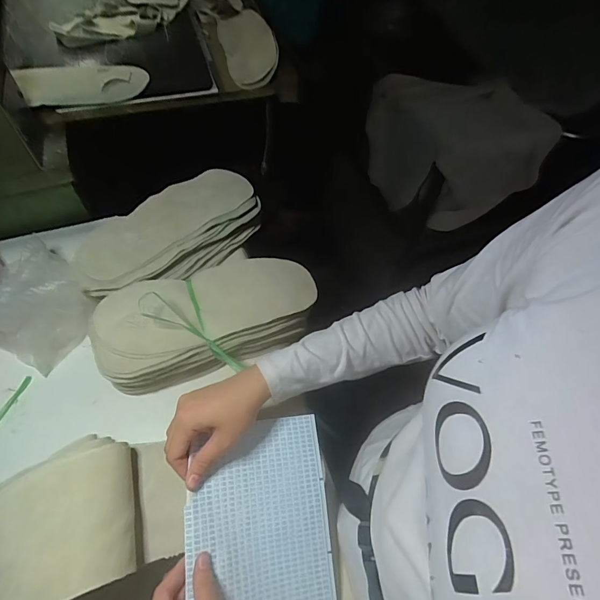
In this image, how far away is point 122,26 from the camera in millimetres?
783

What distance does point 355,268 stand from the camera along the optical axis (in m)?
1.604

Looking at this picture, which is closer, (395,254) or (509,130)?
(509,130)

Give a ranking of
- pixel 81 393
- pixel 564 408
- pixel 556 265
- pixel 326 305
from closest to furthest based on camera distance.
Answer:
pixel 564 408
pixel 556 265
pixel 81 393
pixel 326 305

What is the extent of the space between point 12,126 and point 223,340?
0.427 metres

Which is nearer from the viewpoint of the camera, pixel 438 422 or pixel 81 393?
pixel 438 422

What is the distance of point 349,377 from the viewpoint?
1.343ft

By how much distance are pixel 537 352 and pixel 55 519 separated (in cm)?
38.4

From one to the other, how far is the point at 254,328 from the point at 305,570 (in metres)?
0.260

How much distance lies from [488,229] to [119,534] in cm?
140.0

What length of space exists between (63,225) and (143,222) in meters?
0.224

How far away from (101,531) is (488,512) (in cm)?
31.6

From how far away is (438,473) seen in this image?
219mm

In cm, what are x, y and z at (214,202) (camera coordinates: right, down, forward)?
(-13.3, -15.2, 60.6)

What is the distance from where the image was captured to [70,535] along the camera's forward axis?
0.323 m

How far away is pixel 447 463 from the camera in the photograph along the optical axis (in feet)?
0.702

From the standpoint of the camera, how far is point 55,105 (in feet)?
2.136

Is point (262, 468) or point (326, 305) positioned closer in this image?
point (262, 468)

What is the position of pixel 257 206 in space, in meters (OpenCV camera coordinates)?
(-0.069, -0.152, 0.637)

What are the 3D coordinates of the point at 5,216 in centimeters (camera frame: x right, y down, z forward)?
(-49.3, -14.0, 65.2)

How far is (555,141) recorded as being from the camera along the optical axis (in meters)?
1.123

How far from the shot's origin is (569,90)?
106.3cm

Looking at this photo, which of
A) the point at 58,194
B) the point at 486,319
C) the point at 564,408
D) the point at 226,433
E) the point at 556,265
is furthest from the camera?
the point at 58,194
